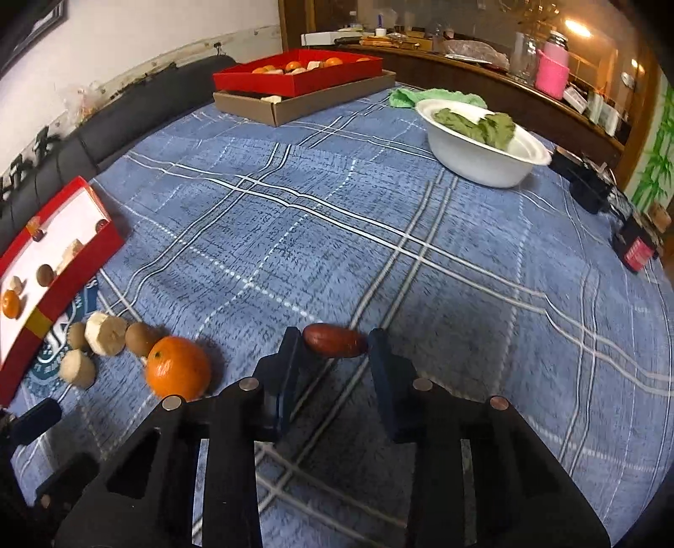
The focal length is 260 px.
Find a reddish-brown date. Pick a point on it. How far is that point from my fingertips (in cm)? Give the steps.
Where the fingertips would meet: pixel (335, 346), depth ≈ 12.9 cm
Reddish-brown date: pixel (335, 340), depth ≈ 11.6 cm
Ahead = object depth - fingertip depth = 11.6 - 12.9 = -1.3 cm
Right of the fingertips ≈ 0.0 cm
Down from the fingertips ≈ -0.6 cm
Distance = √(ahead² + right² + down²) = √((-1.3)² + 0.0² + (-0.6)²) = 1.4 cm
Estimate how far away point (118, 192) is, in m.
0.252
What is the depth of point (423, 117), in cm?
19.3
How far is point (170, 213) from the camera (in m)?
0.205
